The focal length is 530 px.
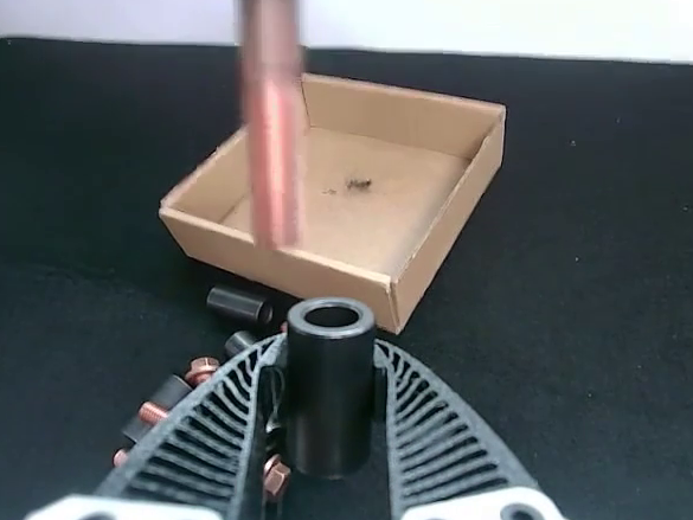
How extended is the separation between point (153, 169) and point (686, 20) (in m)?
0.410

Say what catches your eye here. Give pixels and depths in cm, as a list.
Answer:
- upright black cylindrical sleeve (327, 399): 11.7 cm

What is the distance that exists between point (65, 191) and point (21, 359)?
15.2 cm

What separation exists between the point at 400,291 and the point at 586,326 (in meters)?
0.096

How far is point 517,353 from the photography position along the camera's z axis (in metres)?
0.261

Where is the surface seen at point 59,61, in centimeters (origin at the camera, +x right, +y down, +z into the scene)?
(-29.8, -20.7, 56.9)

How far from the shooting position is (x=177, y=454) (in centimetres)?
9.1

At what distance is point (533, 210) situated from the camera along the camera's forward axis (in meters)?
0.325

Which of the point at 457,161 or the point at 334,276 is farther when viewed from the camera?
the point at 457,161

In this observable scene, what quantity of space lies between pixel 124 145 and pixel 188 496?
41.2cm

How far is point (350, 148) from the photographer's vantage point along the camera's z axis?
1.291 feet

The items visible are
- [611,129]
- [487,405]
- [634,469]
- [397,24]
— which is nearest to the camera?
[634,469]

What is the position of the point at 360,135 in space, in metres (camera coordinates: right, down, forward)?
(0.011, -0.093, 0.401)

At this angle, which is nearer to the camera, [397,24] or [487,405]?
[487,405]

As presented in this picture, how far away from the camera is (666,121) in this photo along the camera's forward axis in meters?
0.362

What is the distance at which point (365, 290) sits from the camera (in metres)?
0.261

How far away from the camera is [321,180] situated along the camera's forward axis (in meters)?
0.374

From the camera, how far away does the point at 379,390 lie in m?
0.123
